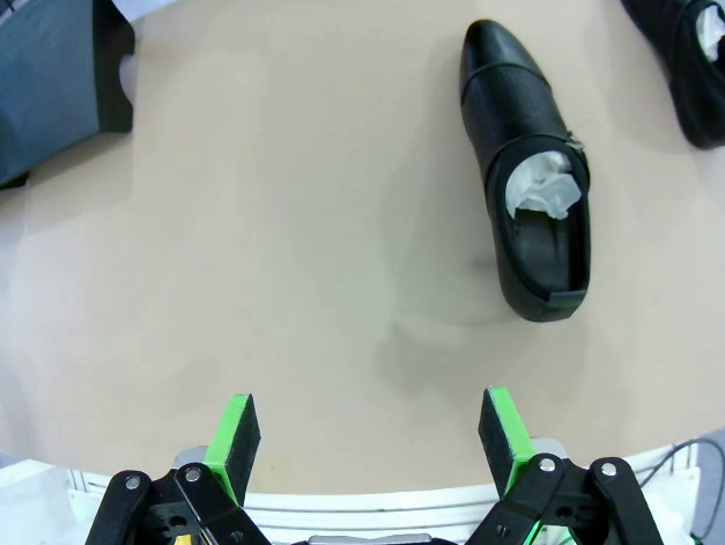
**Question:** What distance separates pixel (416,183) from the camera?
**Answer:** Around 36.8 centimeters.

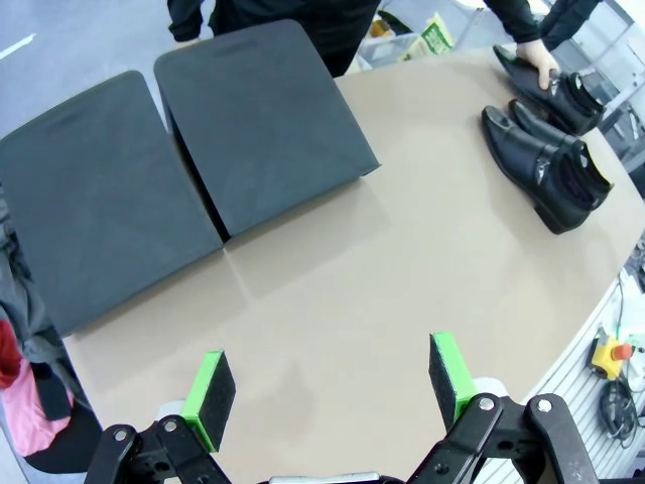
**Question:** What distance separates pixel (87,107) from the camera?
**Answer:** Around 34.7 centimeters.

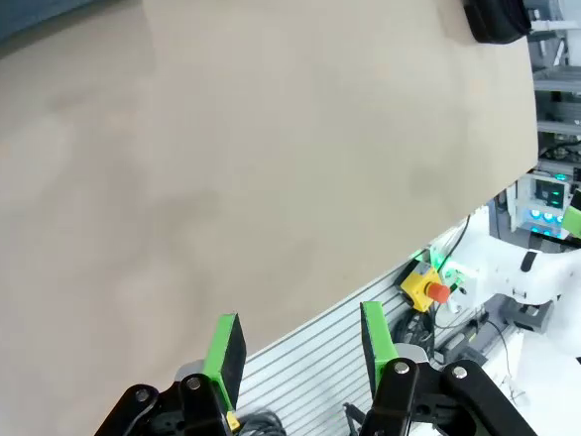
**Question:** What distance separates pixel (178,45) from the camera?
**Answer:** Around 30.2 centimeters.

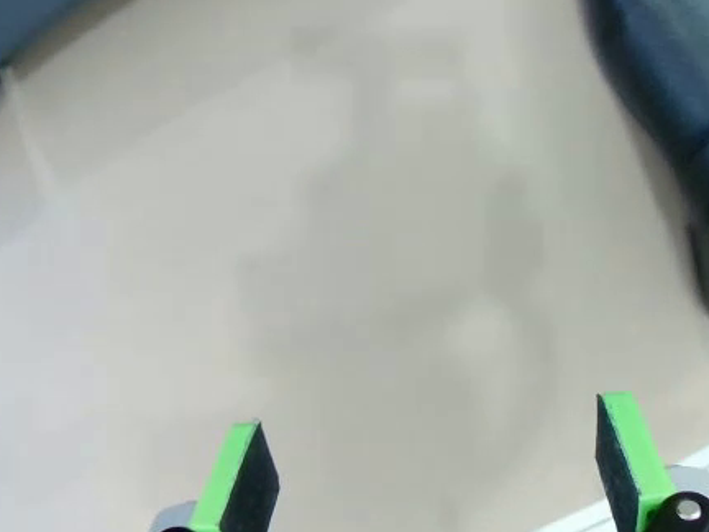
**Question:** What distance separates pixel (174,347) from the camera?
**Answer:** Around 33.5 centimeters.

